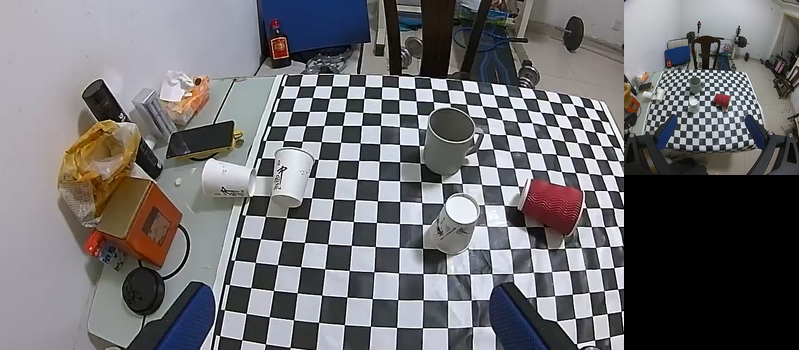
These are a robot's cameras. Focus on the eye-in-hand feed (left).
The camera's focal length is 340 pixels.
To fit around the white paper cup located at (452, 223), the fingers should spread 5.5 cm.
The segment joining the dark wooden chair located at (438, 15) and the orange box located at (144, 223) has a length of 101.2 cm.
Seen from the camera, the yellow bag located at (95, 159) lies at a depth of 39.6 cm.
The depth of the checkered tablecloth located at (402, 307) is 43.0 cm.
